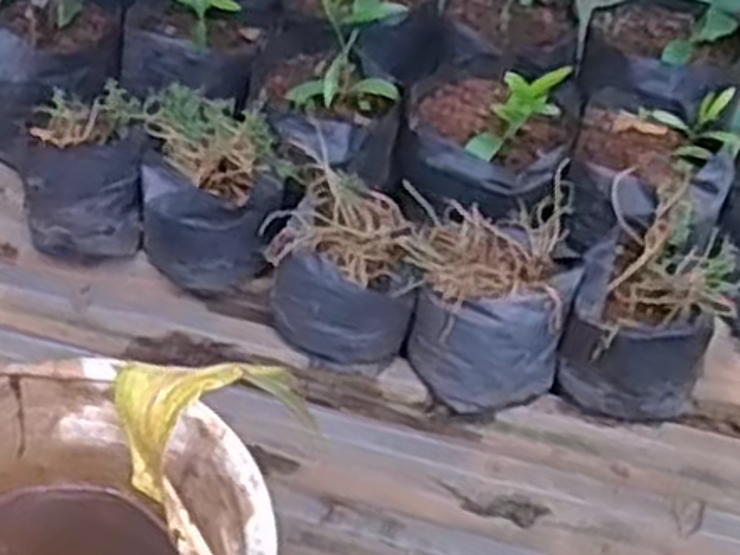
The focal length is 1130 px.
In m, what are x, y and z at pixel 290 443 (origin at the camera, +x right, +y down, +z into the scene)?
(-0.066, 0.136, 0.919)

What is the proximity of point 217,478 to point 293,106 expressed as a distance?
16.31 inches

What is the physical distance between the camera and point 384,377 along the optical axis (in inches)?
39.30

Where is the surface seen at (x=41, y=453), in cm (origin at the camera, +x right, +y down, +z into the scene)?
(-23.6, 12.6, 78.8)

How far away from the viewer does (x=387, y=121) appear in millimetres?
1050

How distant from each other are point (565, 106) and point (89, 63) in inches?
17.63

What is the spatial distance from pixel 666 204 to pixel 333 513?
1.251 ft

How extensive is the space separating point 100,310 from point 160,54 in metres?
0.247

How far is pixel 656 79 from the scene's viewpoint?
3.595ft

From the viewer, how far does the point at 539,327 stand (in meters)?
0.926

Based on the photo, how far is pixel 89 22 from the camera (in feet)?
3.711

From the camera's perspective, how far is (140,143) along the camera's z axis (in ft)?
3.333

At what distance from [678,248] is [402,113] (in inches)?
10.68

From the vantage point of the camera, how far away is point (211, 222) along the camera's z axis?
98.3cm

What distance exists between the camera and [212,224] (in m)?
0.982

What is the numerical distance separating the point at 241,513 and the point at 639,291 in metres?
0.420

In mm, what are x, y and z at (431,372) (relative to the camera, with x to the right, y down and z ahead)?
(51, 82, 982)

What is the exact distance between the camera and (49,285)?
1.028 meters
